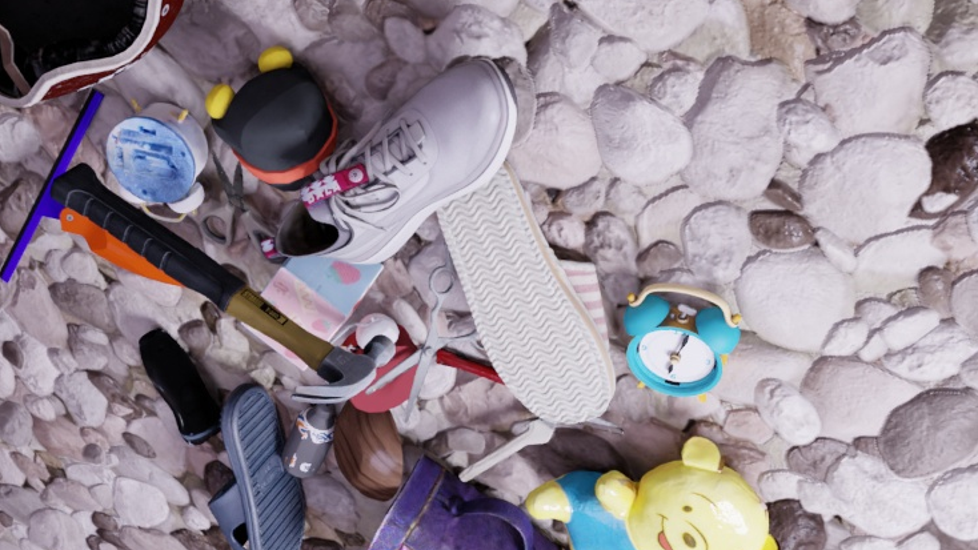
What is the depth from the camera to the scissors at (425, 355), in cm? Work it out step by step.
Edges: (437, 242), (492, 381)
Physical size across the view ≈ 14.0 cm
Size in the image = √((492 − 437)² + (381 − 242)²) = 149 px
Focal length ≈ 1220 px
Depth = focal length × physical size ÷ size in the image = 1220 × 14.0 ÷ 149 = 114.6 cm
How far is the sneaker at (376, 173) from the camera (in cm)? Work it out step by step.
Edges: (269, 259), (506, 71)
Physical size across the view ≈ 25.1 cm
Size in the image = √((506 − 269)² + (259 − 71)²) = 303 px
Depth = focal length × physical size ÷ size in the image = 1220 × 25.1 ÷ 303 = 101.1 cm
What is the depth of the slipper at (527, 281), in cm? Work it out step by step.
Edges: (462, 198), (587, 423)
Physical size across the view ≈ 23.0 cm
Size in the image = √((587 − 462)² + (423 − 198)²) = 257 px
Depth = focal length × physical size ÷ size in the image = 1220 × 23.0 ÷ 257 = 109.2 cm
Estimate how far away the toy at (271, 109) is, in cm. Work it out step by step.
Edges: (216, 84), (298, 189)
Physical size across the view ≈ 11.7 cm
Size in the image = √((298 − 216)² + (189 − 84)²) = 133 px
Depth = focal length × physical size ÷ size in the image = 1220 × 11.7 ÷ 133 = 107.3 cm
